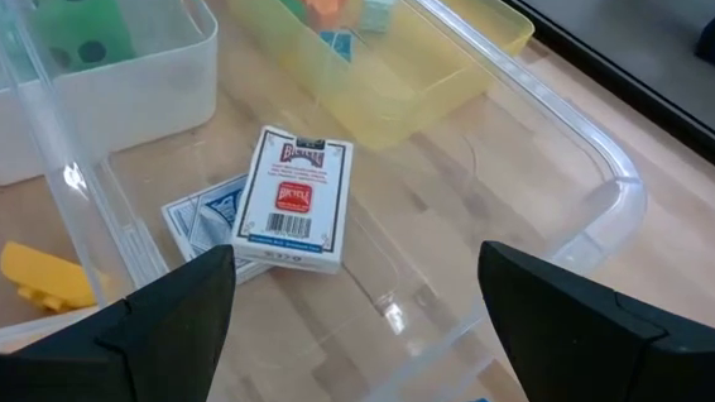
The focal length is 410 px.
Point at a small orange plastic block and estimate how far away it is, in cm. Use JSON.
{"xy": [49, 280], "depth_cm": 22.3}
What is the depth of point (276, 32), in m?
0.37
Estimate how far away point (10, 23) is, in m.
0.17
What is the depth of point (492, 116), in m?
0.39
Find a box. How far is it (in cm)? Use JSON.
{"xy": [292, 211], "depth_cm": 25.5}
